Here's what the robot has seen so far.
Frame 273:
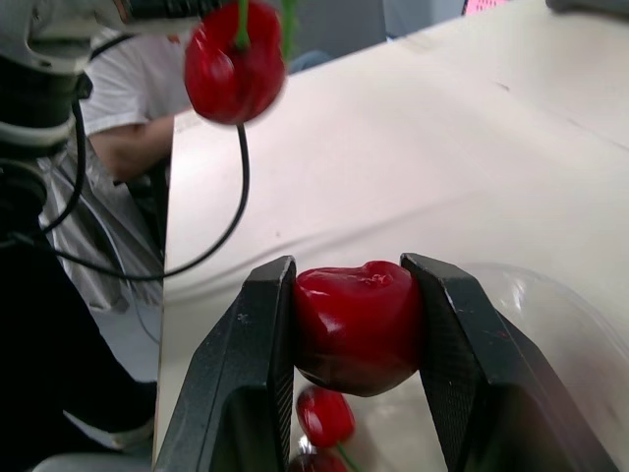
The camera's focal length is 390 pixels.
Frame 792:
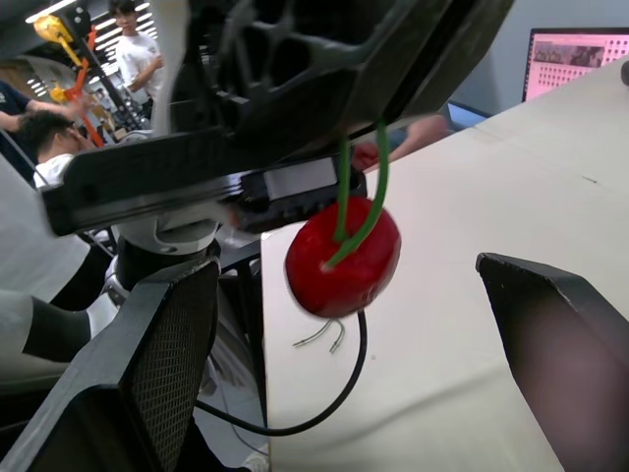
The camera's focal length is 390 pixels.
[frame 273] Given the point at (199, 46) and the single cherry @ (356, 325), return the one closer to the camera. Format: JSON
{"estimate": "single cherry @ (356, 325)"}
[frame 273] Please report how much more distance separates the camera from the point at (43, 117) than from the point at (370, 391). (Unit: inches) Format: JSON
{"estimate_in": 5.7}
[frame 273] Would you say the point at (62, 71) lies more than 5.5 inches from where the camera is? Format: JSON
{"estimate": true}
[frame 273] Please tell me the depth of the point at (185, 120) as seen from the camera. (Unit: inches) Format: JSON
{"estimate_in": 24.2}
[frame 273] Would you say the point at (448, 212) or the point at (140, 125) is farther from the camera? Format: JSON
{"estimate": "point at (140, 125)"}
